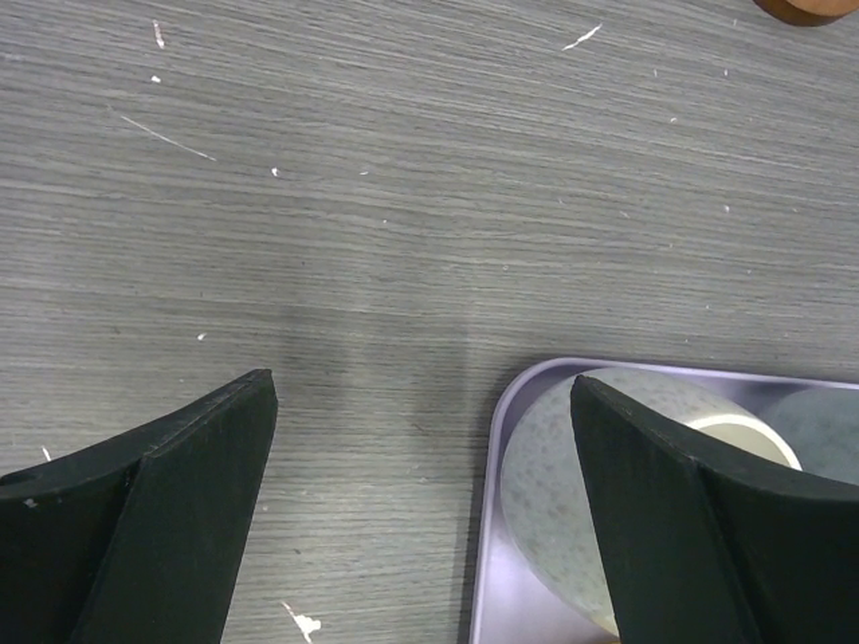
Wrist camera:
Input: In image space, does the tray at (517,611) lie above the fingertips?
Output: No
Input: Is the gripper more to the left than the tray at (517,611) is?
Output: Yes
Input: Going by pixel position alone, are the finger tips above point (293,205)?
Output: No
